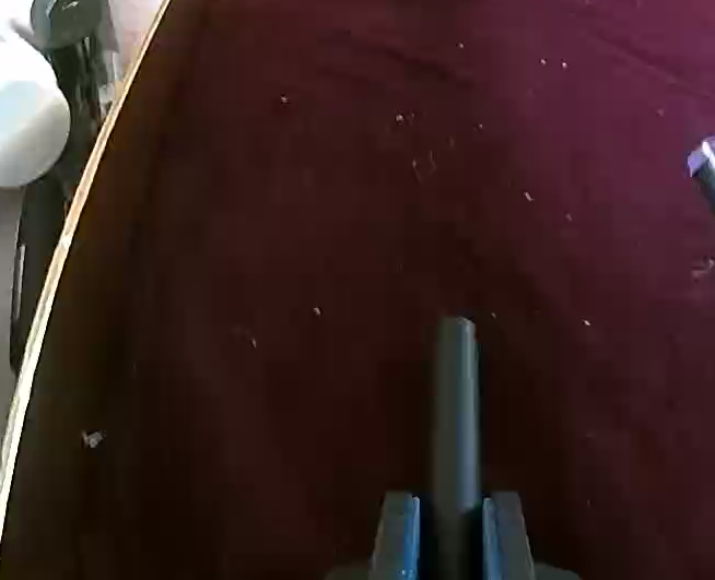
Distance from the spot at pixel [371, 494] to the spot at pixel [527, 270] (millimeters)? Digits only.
70
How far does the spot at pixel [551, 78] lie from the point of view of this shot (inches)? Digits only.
8.4
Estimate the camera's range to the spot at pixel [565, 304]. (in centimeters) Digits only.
15.9
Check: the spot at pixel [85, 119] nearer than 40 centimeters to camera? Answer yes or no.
Yes.
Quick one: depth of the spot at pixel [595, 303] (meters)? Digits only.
0.159
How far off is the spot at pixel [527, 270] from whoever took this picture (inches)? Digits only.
6.5
